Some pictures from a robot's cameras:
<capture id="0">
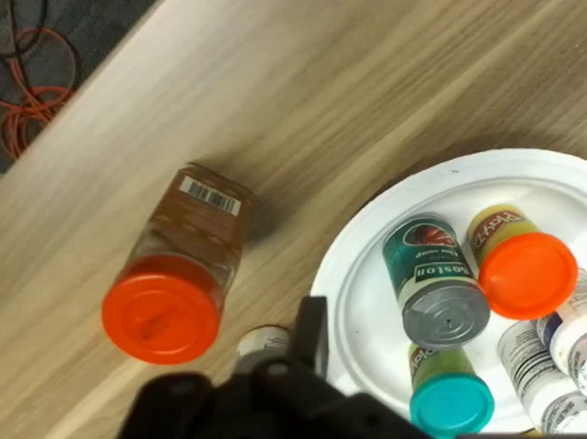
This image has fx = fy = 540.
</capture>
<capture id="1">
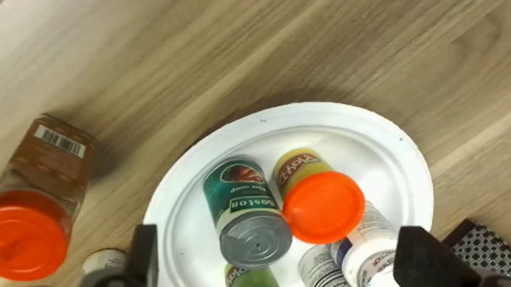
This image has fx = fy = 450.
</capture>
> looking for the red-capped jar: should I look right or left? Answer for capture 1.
Left.
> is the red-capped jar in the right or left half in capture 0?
Left.
